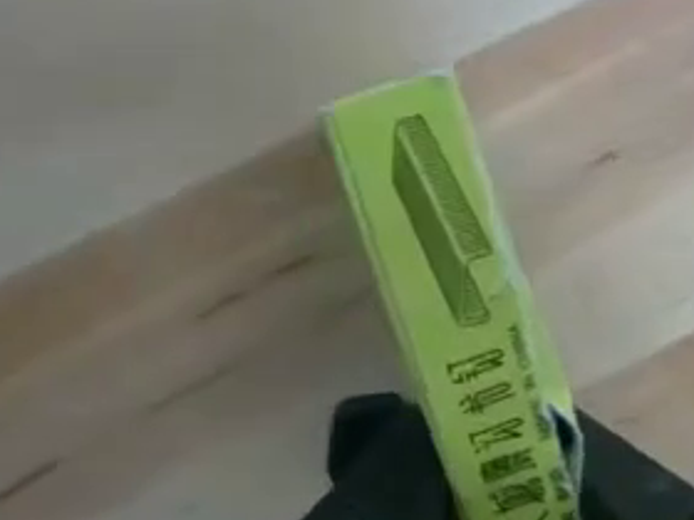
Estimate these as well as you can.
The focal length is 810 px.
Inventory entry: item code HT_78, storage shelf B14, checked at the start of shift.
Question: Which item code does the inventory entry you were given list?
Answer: The inventory entry lists item code HT_78.

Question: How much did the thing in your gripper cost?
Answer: Can't tell from the photo.

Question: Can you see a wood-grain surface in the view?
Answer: Yes, I can.

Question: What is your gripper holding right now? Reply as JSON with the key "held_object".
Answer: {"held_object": "yellow-green box of staples"}

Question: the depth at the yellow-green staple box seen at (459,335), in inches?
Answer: 3.0

